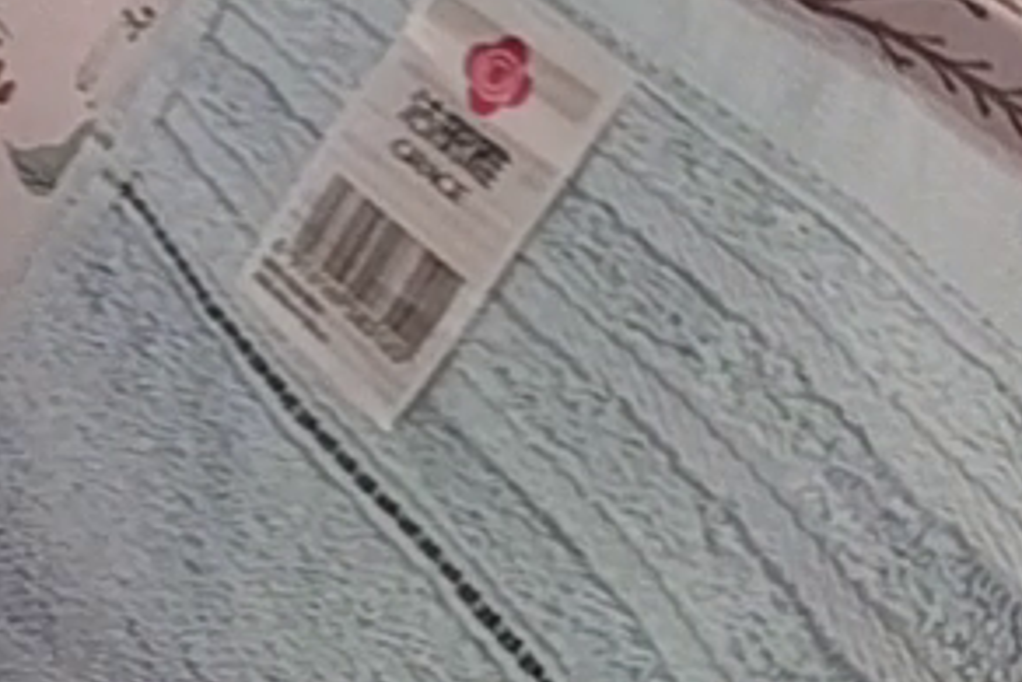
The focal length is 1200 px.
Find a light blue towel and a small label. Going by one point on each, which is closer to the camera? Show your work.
Light blue towel: at (834, 512), depth ≈ 11.2 cm
Small label: at (477, 117), depth ≈ 13.4 cm
Compare the depths: 11.2 < 13.4
Closer to the camera: light blue towel
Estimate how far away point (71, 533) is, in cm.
16.1
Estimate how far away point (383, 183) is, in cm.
14.0
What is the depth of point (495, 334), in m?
0.132
